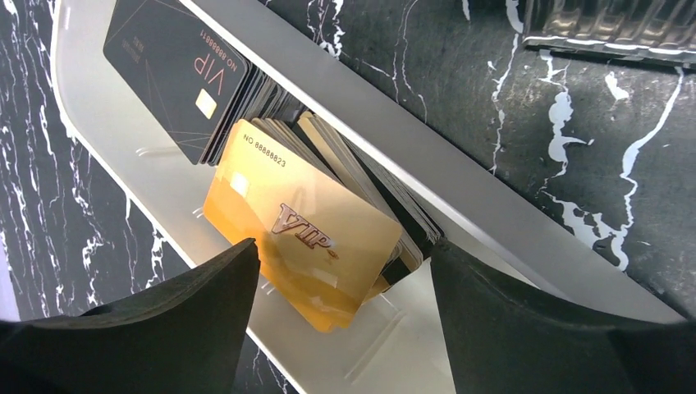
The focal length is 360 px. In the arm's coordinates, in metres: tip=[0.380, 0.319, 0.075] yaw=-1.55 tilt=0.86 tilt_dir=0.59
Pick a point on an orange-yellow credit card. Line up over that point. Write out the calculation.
Orange-yellow credit card: at (325, 235)
Going straight down, the gripper lands at: (329, 242)
Error right in the picture ≈ 0.002 m
Error up in the picture ≈ 0.005 m
Picture right, in the arm's axes = (cos(yaw), sin(yaw)) = (cos(-1.55), sin(-1.55)) = (0.021, -1.000)
Picture up, in the arm's axes = (-sin(yaw), cos(yaw)) = (1.000, 0.021)
Move = error right * picture right + error up * picture up = 0.002 * (0.021, -1.000) + 0.005 * (1.000, 0.021) = (0.005, -0.002) m
Target = tip + move = (0.380, 0.319) + (0.005, -0.002) = (0.385, 0.317) m
Length of the move = sqrt(0.005^2 + (-0.002)^2) = 0.005 m
Lined up already (within 0.02 m)? 0.005 < 0.02, so yes
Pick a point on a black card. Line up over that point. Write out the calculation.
Black card: at (180, 66)
Going straight down, the gripper lands at: (329, 242)
Error right in the picture ≈ -0.066 m
Error up in the picture ≈ 0.074 m
Picture right, in the arm's axes = (cos(yaw), sin(yaw)) = (cos(-1.55), sin(-1.55)) = (0.021, -1.000)
Picture up, in the arm's axes = (-sin(yaw), cos(yaw)) = (1.000, 0.021)
Move = error right * picture right + error up * picture up = -0.066 * (0.021, -1.000) + 0.074 * (1.000, 0.021) = (0.073, 0.068) m
Target = tip + move = (0.380, 0.319) + (0.073, 0.068) = (0.453, 0.387) m
Length of the move = sqrt(0.073^2 + 0.068^2) = 0.100 m
Lined up already (within 0.02 m)? 0.100 >= 0.02, so no
